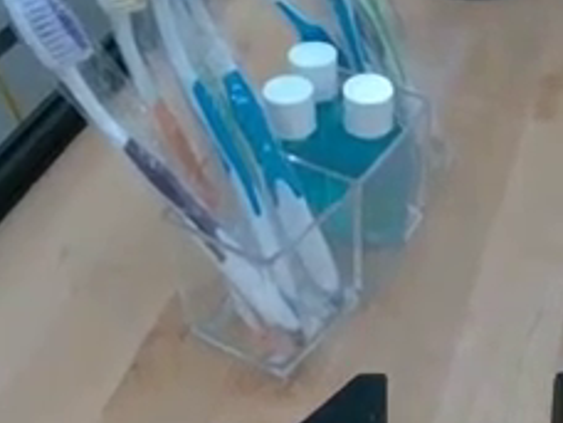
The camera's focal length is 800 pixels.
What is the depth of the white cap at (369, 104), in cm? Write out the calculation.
Actual size ≈ 2.7 cm
Endpoints: (369, 75), (369, 137)
Apparent size = 137 - 75 = 62 px
Depth = focal length * actual size / apparent size = 800 * 2.7 / 62 = 34.8 cm
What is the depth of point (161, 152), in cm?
31.4
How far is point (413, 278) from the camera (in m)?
0.41
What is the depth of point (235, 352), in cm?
37.3
